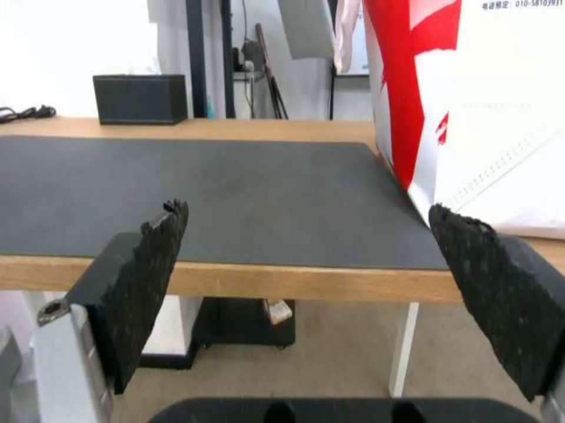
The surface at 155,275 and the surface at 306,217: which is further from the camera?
surface at 306,217
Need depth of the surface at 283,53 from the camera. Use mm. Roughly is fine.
2831
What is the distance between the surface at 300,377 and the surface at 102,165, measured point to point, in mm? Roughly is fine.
938
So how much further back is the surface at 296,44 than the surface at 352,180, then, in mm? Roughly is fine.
1517
